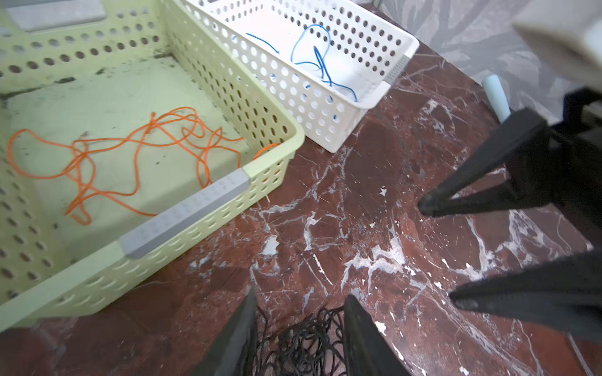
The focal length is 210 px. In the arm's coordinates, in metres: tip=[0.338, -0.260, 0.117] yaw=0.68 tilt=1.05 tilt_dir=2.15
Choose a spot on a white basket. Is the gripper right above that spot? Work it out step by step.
White basket: pixel (373, 49)
Going straight down, the gripper lands at: (275, 321)
Gap right in the image ≈ 0.137 m
Gap up in the image ≈ 0.363 m
Image right, in the arm's axes = (cos(yaw), sin(yaw)) = (cos(0.68), sin(0.68)) = (0.778, 0.629)
Image up, in the arm's axes = (-sin(yaw), cos(yaw)) = (-0.629, 0.778)
Move = gap right · image right + gap up · image up = 0.137 · (0.778, 0.629) + 0.363 · (-0.629, 0.778) = (-0.122, 0.369) m
Target = tip + move = (0.338, -0.260) + (-0.122, 0.369) = (0.216, 0.109) m
Length of the move = √((-0.122)² + 0.369²) = 0.389 m
Lined up (within 0.02 m)? 0.389 ≥ 0.02, so no
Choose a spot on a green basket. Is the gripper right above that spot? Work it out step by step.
Green basket: pixel (86, 79)
Going straight down, the gripper lands at: (275, 321)
Gap right in the image ≈ -0.255 m
Gap up in the image ≈ 0.246 m
Image right, in the arm's axes = (cos(yaw), sin(yaw)) = (cos(0.68), sin(0.68)) = (0.778, 0.629)
Image up, in the arm's axes = (-sin(yaw), cos(yaw)) = (-0.629, 0.778)
Move = gap right · image right + gap up · image up = -0.255 · (0.778, 0.629) + 0.246 · (-0.629, 0.778) = (-0.353, 0.031) m
Target = tip + move = (0.338, -0.260) + (-0.353, 0.031) = (-0.015, -0.229) m
Length of the move = √((-0.353)² + 0.031²) = 0.354 m
Lined up (within 0.02 m)? 0.354 ≥ 0.02, so no
